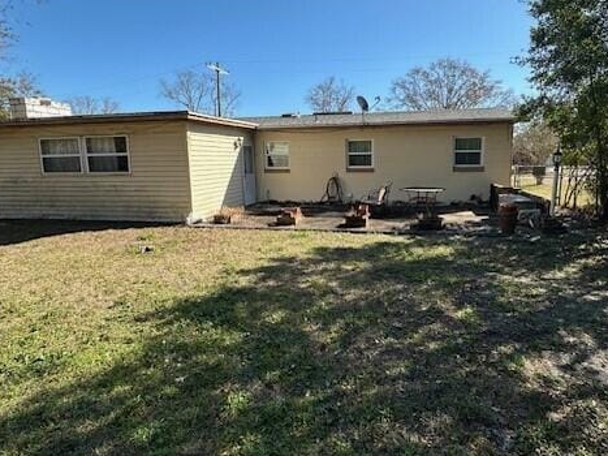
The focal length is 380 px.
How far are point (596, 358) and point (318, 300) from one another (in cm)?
259

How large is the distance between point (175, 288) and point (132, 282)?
0.73 metres

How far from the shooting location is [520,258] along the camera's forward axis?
5571 millimetres

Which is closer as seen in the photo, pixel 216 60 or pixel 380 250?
pixel 380 250

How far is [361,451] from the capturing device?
210 centimetres

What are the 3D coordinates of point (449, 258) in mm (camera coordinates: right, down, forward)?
(2267, 462, 5715)

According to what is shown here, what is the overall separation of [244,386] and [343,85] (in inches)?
1422

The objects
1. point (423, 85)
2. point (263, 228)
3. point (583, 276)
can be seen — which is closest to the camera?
point (583, 276)

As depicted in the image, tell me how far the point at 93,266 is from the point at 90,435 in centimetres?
425

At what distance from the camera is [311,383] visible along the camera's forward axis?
276 centimetres

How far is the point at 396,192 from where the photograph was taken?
449 inches

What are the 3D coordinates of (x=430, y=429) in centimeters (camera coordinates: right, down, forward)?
(74, 115, 222)

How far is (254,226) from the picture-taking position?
29.2 ft

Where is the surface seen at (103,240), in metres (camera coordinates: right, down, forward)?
(-3.90, 0.20, 7.98)

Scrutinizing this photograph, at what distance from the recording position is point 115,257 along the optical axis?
6636 mm

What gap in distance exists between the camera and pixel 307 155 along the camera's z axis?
1193 cm

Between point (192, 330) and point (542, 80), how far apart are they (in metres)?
9.08

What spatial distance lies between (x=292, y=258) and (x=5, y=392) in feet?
12.1

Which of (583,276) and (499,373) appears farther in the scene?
(583,276)

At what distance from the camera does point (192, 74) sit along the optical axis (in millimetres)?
34586

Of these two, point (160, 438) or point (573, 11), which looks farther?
point (573, 11)

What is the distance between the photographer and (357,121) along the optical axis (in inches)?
454

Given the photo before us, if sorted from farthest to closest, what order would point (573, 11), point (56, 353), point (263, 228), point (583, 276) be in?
point (263, 228), point (573, 11), point (583, 276), point (56, 353)
